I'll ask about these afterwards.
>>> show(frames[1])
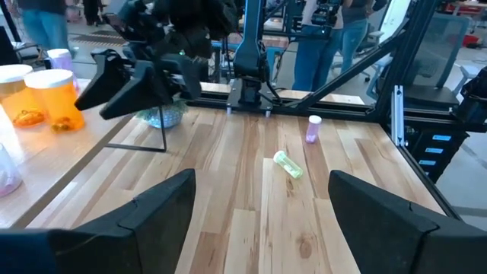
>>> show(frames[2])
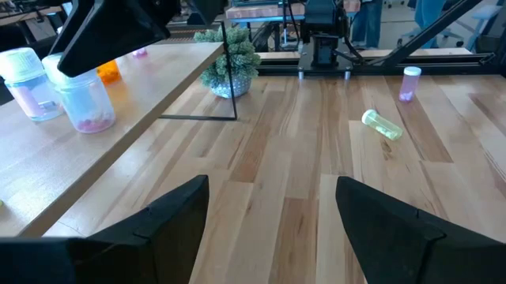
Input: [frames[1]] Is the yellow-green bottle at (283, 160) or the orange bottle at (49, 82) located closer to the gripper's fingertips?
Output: orange bottle
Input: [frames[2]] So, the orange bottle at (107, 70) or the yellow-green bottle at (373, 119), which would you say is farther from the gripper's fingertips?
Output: yellow-green bottle
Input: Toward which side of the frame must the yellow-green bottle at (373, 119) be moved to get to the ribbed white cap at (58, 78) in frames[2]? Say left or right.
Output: left
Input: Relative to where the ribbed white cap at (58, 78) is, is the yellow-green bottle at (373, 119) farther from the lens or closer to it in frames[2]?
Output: farther
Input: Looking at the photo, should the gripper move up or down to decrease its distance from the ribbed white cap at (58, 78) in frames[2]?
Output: up
